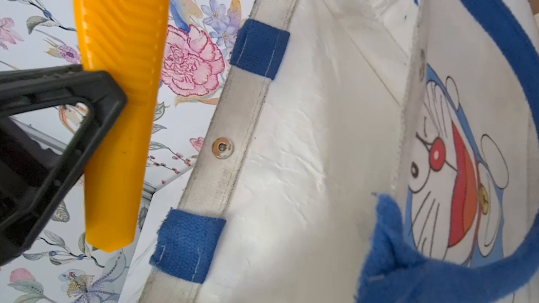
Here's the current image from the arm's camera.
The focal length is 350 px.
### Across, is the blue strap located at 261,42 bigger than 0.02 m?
Yes.

